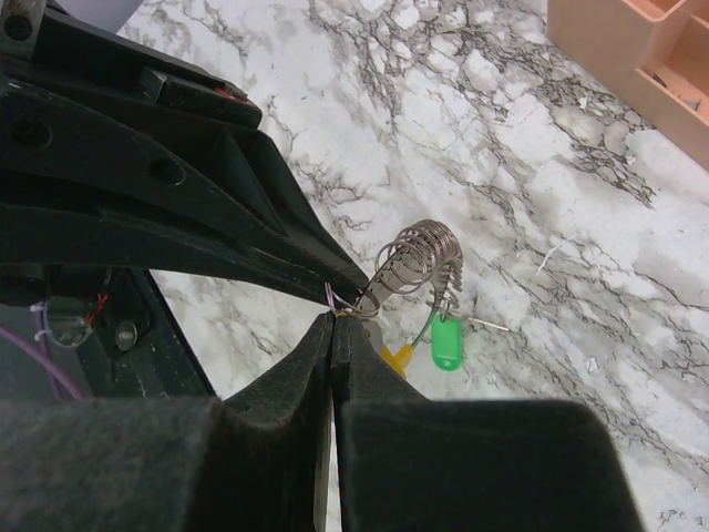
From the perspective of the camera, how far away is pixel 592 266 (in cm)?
30.7

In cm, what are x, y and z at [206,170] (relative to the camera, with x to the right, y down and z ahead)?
(-5.6, -3.7, 16.4)

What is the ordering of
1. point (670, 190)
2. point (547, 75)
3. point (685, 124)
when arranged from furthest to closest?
point (547, 75) → point (670, 190) → point (685, 124)

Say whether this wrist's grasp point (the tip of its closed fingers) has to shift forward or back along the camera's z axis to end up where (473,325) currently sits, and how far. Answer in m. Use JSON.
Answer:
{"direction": "forward", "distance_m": 0.184}

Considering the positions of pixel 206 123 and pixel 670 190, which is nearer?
pixel 206 123

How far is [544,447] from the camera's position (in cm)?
3.2

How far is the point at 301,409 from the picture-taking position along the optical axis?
71 millimetres

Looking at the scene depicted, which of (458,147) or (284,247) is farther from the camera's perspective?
(458,147)

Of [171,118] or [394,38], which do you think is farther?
[394,38]

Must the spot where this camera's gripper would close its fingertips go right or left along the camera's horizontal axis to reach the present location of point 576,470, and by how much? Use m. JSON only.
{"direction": "right", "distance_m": 0.023}

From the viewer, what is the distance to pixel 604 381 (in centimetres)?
29.5

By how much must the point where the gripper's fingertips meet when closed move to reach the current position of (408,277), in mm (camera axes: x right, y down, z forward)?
(28, -14, 27)

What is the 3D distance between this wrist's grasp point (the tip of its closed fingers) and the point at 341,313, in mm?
14

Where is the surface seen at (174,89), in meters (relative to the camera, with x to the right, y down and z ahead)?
(-0.060, -0.059, 0.144)

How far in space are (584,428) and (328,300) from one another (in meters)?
0.132

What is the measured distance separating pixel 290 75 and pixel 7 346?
1.562 ft

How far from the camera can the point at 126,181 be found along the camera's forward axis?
12.3 cm

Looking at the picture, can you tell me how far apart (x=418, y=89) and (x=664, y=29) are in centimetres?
17.9

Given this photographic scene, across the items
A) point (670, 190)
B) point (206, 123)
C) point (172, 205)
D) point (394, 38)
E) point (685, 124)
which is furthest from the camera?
point (394, 38)

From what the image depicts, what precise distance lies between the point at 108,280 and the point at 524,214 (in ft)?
1.394

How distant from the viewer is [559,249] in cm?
31.7

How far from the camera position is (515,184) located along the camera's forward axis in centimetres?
33.4

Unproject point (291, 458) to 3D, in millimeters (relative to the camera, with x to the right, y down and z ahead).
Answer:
(-7, 22, 50)

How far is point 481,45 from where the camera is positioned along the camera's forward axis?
1.174 ft

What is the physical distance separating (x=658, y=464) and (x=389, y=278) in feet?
0.798

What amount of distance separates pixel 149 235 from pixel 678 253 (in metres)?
0.320

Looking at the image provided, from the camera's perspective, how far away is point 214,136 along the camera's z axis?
0.530ft
